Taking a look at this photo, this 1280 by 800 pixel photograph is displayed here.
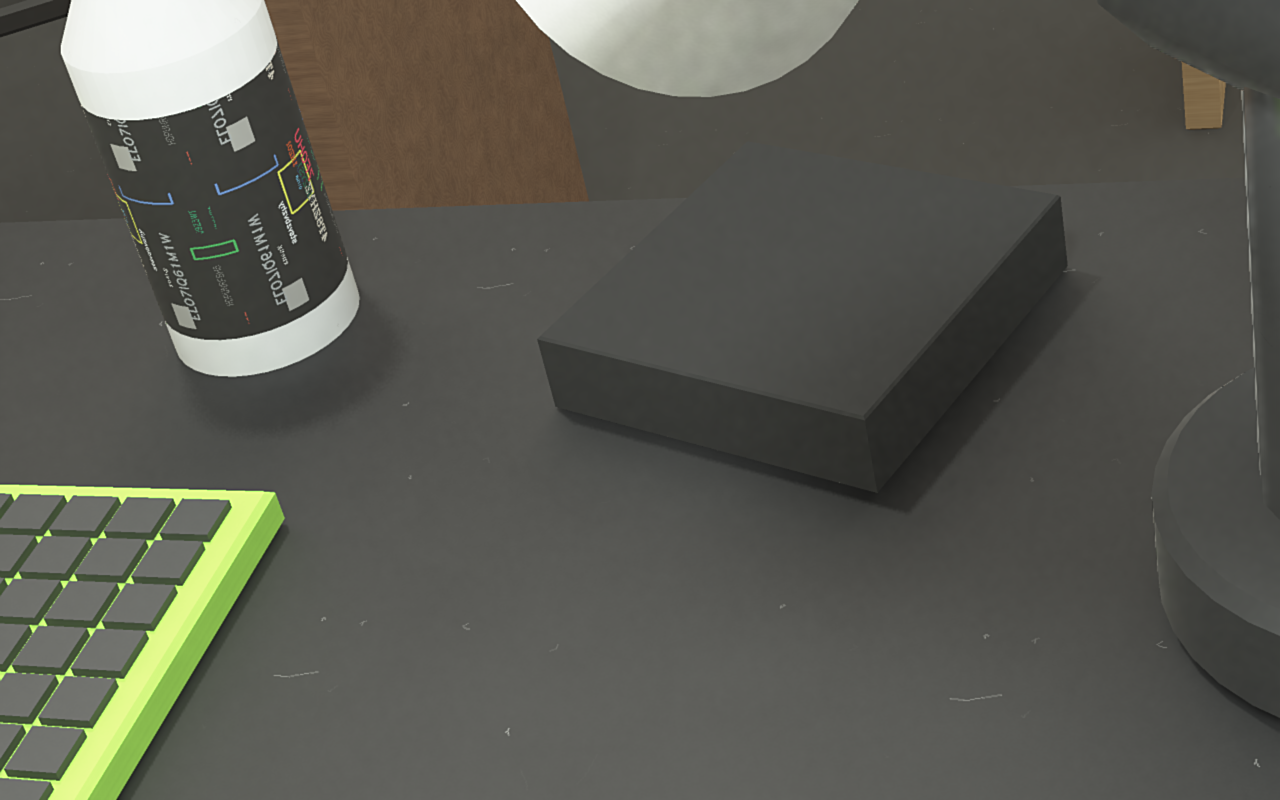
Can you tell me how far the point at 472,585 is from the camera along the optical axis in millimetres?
641

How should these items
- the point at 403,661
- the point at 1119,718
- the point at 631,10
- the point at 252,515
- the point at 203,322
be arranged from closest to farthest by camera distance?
the point at 631,10 → the point at 1119,718 → the point at 403,661 → the point at 252,515 → the point at 203,322

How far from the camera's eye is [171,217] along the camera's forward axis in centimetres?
71.9

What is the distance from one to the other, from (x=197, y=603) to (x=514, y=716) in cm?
10.5

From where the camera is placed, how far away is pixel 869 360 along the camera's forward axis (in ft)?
2.110

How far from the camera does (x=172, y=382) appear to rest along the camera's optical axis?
75.9 centimetres

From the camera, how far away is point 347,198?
6.108ft

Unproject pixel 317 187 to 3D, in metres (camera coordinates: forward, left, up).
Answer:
(0.745, 0.107, 0.070)

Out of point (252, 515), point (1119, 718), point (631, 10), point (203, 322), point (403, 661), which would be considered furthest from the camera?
point (203, 322)

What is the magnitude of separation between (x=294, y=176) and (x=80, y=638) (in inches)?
6.97

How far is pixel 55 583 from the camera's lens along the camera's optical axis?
2.140 feet

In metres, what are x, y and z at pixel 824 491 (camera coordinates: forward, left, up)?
(0.644, -0.053, -0.026)

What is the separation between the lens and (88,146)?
3.070m

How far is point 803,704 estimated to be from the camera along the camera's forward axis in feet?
1.891

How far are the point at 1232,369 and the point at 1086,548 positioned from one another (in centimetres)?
8.7

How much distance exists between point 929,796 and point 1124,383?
168 mm

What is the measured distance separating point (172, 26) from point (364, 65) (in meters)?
1.196

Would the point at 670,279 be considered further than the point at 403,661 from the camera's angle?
Yes

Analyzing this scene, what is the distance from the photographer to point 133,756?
1.979 ft

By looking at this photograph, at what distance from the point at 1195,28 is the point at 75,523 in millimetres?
368

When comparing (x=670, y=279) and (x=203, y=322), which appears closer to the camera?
(x=670, y=279)

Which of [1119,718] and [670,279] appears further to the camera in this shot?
[670,279]

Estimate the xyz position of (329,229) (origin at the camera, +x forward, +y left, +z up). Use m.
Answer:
(0.753, 0.104, 0.057)
